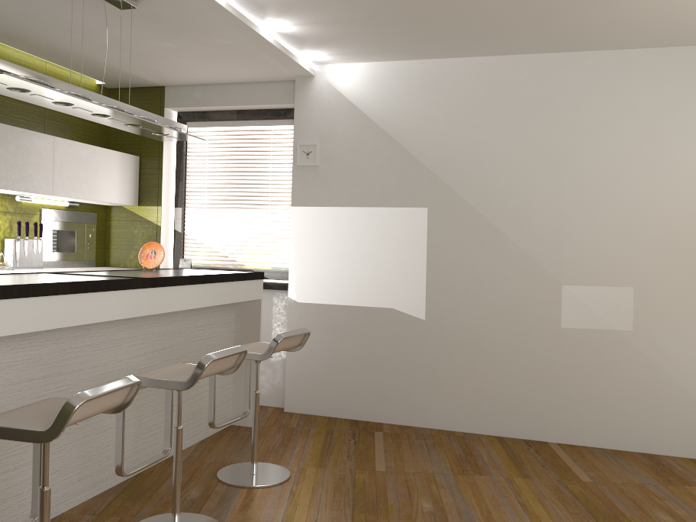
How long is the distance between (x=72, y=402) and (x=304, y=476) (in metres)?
2.13

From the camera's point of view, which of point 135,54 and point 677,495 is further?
point 135,54

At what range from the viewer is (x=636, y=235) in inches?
183

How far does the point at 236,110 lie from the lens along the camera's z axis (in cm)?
580

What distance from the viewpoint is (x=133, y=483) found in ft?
12.0

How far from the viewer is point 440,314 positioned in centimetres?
504

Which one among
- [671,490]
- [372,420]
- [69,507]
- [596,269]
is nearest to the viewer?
[69,507]

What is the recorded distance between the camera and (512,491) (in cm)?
379

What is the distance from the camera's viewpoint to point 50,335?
3.11 m

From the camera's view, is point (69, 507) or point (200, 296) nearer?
point (69, 507)

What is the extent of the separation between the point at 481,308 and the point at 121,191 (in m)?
3.11

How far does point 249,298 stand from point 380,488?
5.34 ft

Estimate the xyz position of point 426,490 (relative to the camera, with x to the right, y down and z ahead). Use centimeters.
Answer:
(44, 127, 375)

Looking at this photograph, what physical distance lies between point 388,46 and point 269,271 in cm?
209

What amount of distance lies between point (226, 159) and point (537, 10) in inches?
116

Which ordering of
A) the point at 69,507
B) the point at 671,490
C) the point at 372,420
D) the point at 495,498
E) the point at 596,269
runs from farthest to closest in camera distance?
the point at 372,420 > the point at 596,269 > the point at 671,490 > the point at 495,498 > the point at 69,507

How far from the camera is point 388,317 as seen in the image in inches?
203

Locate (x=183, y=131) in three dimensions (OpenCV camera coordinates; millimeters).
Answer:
(-1051, -827, 4318)

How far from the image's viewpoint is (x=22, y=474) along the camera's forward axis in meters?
2.97

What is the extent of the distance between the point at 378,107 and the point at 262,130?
3.73 ft

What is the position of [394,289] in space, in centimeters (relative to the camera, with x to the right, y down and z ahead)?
(35, 22, 514)

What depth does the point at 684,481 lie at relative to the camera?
4.07 m

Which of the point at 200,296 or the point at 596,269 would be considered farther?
the point at 596,269
